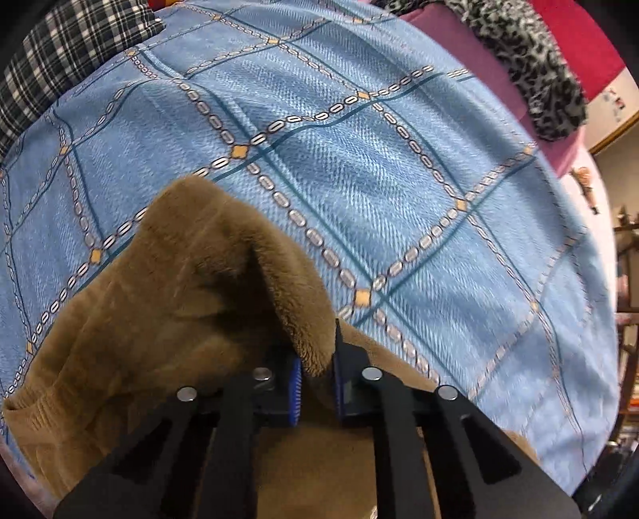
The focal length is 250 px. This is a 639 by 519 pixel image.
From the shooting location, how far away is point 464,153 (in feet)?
0.635

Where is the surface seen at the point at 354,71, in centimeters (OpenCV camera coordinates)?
(3.8, -19.5, 19.0)

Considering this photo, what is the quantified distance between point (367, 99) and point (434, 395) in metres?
0.228

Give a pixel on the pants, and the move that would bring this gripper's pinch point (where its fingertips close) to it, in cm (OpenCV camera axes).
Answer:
(223, 279), offset (-4.5, -2.7, -1.7)

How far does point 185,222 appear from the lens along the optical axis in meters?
0.106

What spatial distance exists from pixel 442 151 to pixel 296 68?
0.160 m

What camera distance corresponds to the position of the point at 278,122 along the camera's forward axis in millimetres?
164

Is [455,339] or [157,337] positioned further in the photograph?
[455,339]

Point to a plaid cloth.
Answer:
(67, 59)

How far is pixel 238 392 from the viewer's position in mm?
67

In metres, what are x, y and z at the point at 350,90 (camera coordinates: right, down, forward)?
(0.032, -0.161, 0.184)

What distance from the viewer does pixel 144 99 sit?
0.444 ft

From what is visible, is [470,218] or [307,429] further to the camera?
[470,218]

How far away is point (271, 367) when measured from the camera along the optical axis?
0.084 meters

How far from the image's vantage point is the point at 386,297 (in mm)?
161

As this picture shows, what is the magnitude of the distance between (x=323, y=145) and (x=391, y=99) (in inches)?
3.90

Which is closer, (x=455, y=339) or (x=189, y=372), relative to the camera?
(x=189, y=372)

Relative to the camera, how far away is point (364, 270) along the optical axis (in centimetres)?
16.1

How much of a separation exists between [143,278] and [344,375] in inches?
4.21
